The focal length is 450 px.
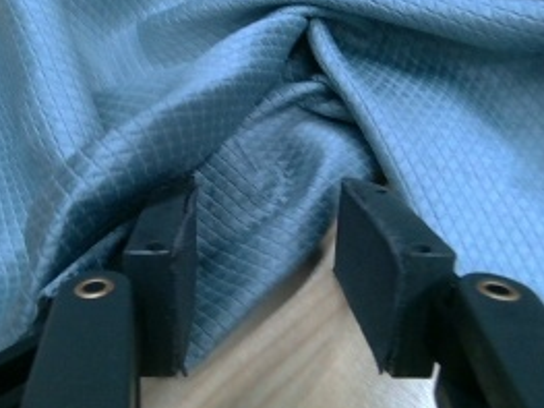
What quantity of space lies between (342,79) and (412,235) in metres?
0.047

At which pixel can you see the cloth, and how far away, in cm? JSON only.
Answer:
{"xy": [251, 67], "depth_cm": 10.0}

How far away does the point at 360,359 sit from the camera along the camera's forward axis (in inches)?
4.06

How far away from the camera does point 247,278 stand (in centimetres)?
9.1

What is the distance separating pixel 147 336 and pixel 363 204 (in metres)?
0.045

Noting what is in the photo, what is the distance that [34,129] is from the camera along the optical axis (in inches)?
3.55

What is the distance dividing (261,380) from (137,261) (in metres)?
0.046

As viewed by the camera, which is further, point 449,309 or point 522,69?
point 522,69

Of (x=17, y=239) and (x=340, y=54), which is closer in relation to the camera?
(x=17, y=239)

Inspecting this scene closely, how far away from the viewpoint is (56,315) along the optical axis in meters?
0.059

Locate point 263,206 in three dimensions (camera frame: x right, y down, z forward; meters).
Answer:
(-0.002, 0.000, 0.099)

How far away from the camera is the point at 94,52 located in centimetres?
12.1

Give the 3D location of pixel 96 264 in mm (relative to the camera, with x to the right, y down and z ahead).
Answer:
(-34, 12, 84)

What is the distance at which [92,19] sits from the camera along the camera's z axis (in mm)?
124

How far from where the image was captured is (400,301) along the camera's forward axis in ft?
0.239

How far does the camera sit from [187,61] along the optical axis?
0.122 m

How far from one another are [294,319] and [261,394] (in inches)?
0.70

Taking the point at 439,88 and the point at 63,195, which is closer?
the point at 63,195
